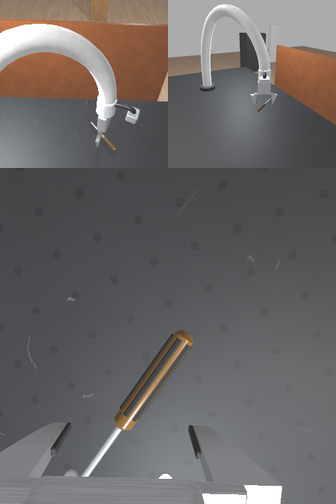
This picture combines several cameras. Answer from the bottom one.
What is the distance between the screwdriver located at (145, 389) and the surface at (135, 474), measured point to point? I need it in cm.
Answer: about 6.4 centimetres
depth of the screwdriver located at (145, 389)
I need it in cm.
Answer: about 13.8 centimetres
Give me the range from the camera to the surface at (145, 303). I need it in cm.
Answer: about 14.4 centimetres
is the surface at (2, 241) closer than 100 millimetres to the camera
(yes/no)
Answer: no
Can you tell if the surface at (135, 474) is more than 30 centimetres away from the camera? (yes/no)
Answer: no
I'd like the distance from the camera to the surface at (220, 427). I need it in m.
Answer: about 0.159 metres
